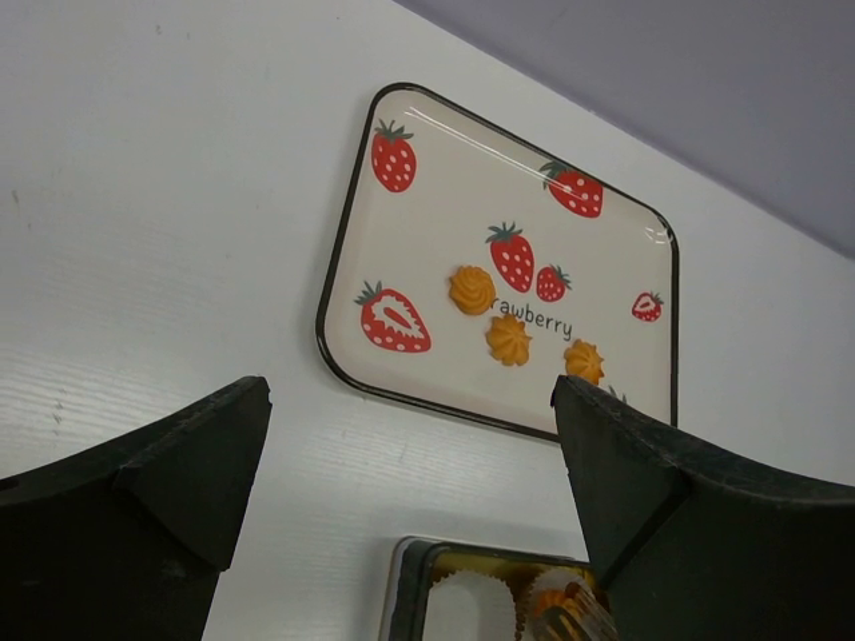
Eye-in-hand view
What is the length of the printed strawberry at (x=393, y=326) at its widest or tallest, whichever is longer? 64 mm
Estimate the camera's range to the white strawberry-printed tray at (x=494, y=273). 446 mm
